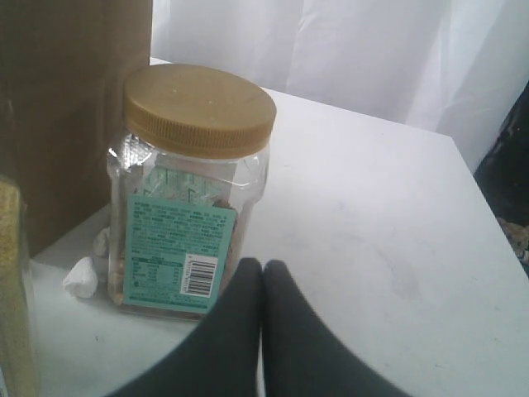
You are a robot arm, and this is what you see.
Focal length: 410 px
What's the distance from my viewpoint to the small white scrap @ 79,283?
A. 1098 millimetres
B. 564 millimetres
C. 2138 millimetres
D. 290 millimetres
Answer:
D. 290 millimetres
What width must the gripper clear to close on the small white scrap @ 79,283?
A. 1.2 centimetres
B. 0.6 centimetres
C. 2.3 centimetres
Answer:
C. 2.3 centimetres
